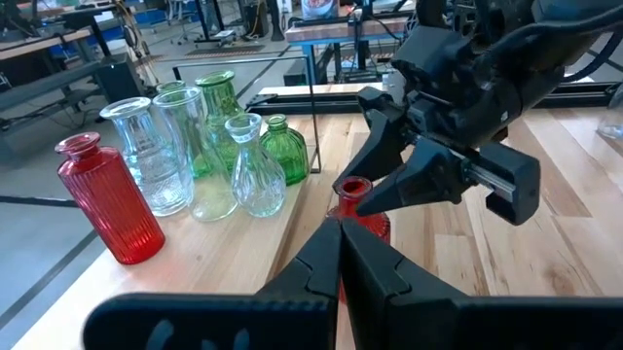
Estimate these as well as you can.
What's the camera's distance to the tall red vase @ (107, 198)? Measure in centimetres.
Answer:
28.6
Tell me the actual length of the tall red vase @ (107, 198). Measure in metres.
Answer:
0.136
